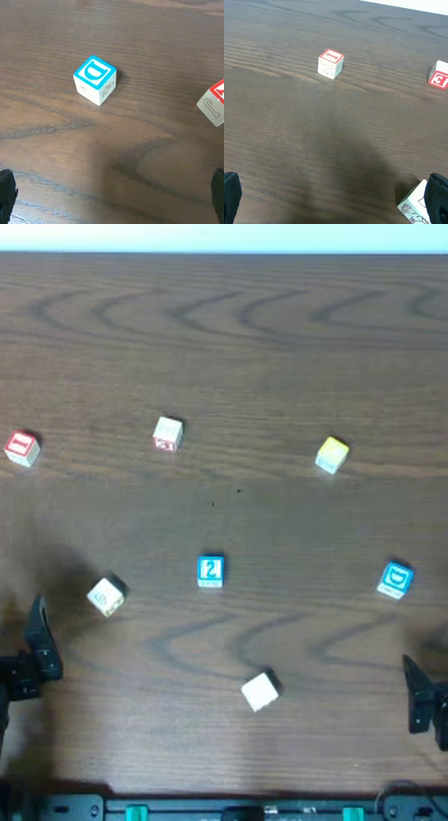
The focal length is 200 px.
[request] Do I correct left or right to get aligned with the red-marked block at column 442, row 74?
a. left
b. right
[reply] b
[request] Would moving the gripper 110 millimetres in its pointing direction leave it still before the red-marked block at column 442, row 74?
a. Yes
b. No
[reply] a
